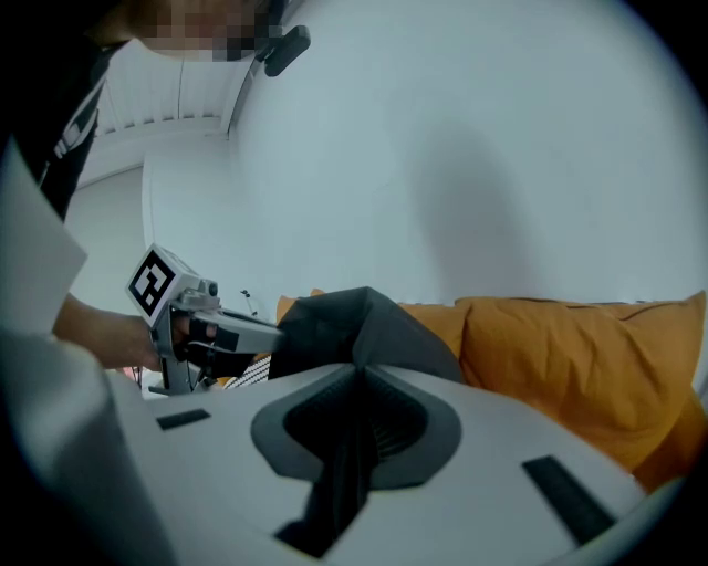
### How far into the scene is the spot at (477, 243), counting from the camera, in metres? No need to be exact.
0.34 metres.

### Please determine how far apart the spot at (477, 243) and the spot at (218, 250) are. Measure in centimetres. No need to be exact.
200 centimetres.

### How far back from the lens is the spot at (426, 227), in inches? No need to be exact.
16 inches.

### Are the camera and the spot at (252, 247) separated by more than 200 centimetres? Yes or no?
No.

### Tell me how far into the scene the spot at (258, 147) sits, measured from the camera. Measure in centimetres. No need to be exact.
94 centimetres.

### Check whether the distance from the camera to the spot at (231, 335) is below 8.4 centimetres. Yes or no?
No.

